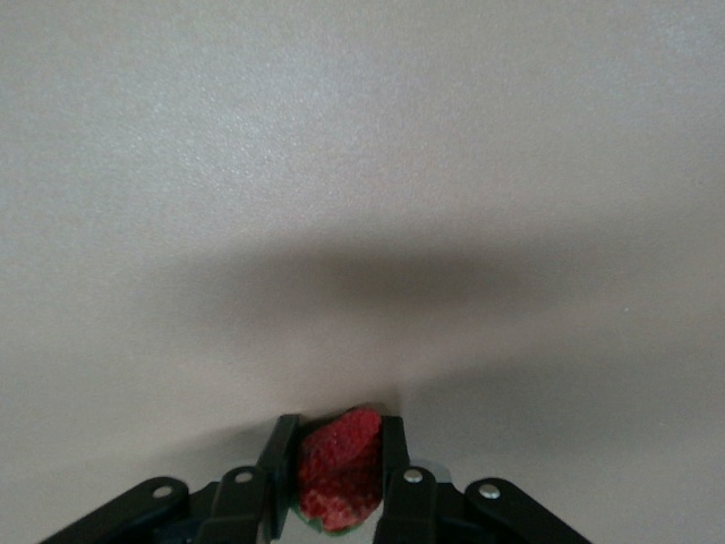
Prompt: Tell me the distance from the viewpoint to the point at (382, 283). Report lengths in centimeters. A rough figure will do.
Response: The depth is 14 cm.

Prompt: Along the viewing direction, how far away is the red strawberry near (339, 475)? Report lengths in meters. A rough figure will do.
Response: Somewhere near 0.13 m.

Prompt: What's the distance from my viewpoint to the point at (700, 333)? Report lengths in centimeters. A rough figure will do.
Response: The point at (700, 333) sits about 15 cm away.

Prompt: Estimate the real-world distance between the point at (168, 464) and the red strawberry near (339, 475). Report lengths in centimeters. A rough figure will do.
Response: I get 6 cm.

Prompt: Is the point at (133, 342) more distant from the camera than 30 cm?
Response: No

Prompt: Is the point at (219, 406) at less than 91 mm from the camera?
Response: No

